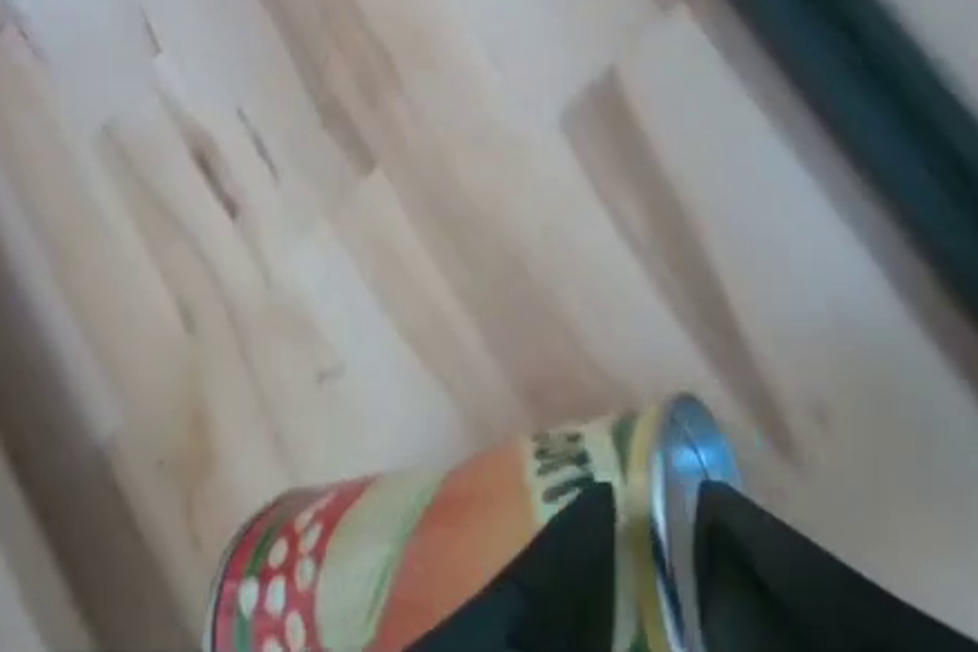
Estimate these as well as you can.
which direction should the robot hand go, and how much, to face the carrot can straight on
Left 47 millimeters and down 16 millimeters

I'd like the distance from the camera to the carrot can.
131 millimeters

